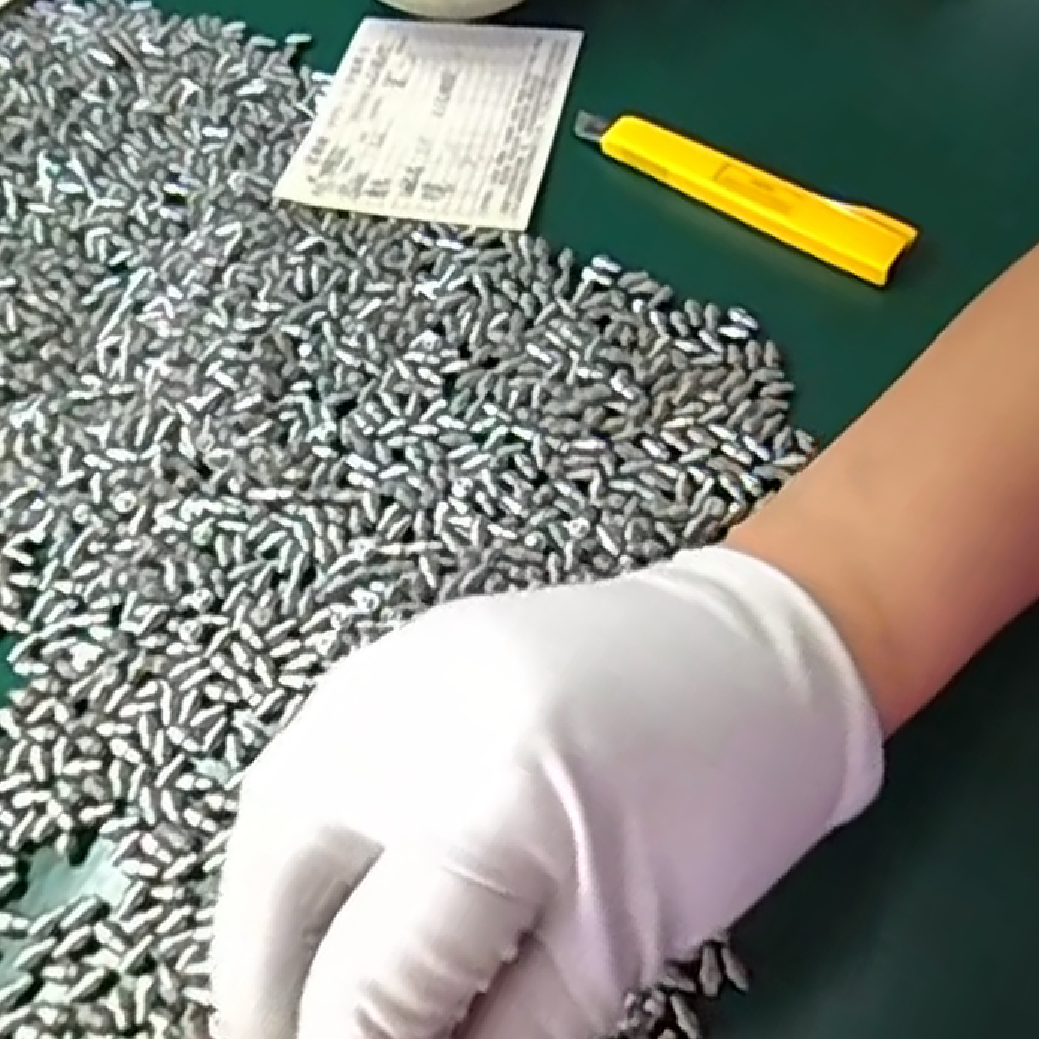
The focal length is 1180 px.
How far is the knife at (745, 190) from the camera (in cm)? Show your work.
Edges: (576, 121), (900, 260)
Physical size across the line of sight ≈ 12.0 cm
Size in pixels = sqrt((900 - 576)^2 + (260 - 121)^2) = 353 px
Distance = focal length * physical size / size in pixels = 1180 * 12.0 / 353 = 40.1 cm
